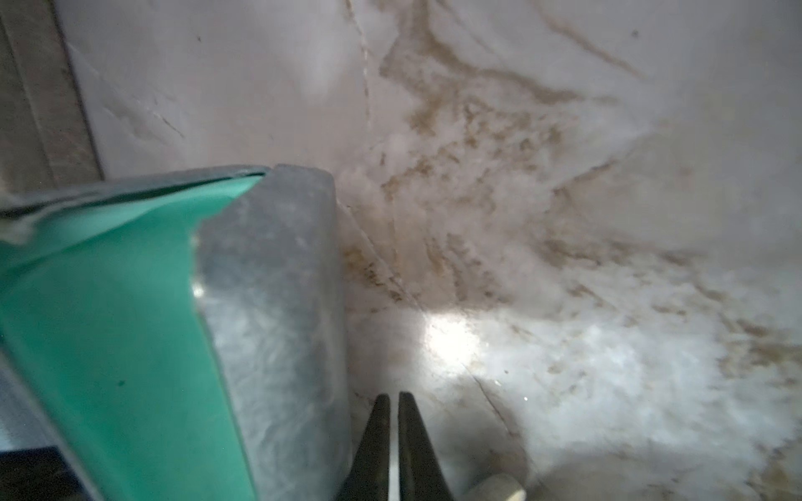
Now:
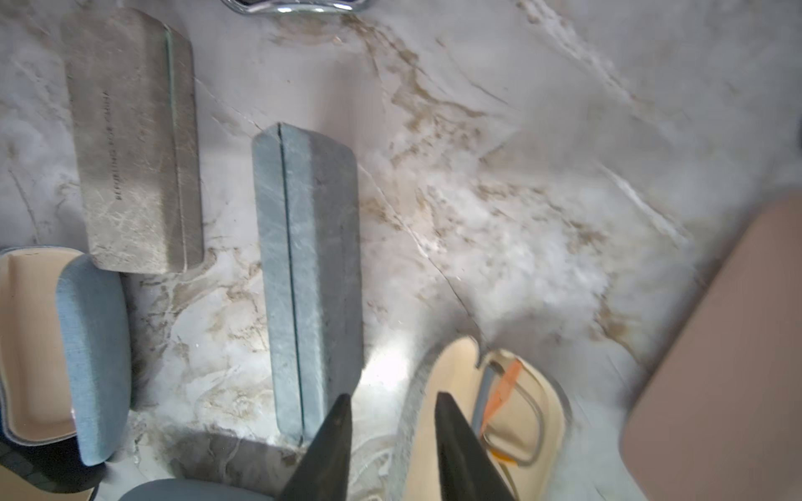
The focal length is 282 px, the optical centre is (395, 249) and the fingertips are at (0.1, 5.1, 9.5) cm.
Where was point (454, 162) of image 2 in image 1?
[502, 194]
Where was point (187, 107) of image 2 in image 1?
[59, 93]
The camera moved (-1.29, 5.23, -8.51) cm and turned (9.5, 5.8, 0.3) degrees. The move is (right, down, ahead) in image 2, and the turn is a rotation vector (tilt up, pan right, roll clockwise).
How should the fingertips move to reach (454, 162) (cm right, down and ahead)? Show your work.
Match in image 1: (502, 194)
Lens distortion: small
Corrected for the turn = (502, 194) rotated by (-9.5, -5.8, -0.3) degrees = (469, 242)
Parallax in y = 242 − 162 = 80 px
Pixels from centre = 242 − 249 = -7 px
Depth = (focal length × move down − pixels from centre × move ahead) / parallax = (282 × 5.23 − (-7) × (-8.51)) / 80 = (1474.86 − 59.57) / 80 = 1415.29 / 80 = 17.7 cm
Right of the camera ≈ 3.7 cm
Down from the camera ≈ -5.1 cm
Offset = (right, down, depth) − fingertips = (3.7, -5.1, 17.7) − (0.1, 5.1, 9.5) = (3.6, -10.2, 8.2) cm
Between the fingers? no
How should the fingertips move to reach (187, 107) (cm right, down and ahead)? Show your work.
Match in image 1: (59, 93)
Lens distortion: small
Corrected for the turn = (59, 93) rotated by (-9.5, -5.8, -0.3) degrees = (12, 135)
Parallax in x = 12 − 187 = -175 px
Pixels from centre = 12 − 395 = -383 px
Depth = (focal length × move right − pixels from centre × move ahead) / parallax = (282 × (-1.29) − (-383) × (-8.51)) / (-175) = (-363.78 − 3259.33) / (-175) = -3623.11 / (-175) = 20.7 cm
Right of the camera ≈ -15.3 cm
Down from the camera ≈ -9.7 cm
Offset = (right, down, depth) − fingertips = (-15.3, -9.7, 20.7) − (0.1, 5.1, 9.5) = (-15.4, -14.8, 11.2) cm
Between the fingers? no
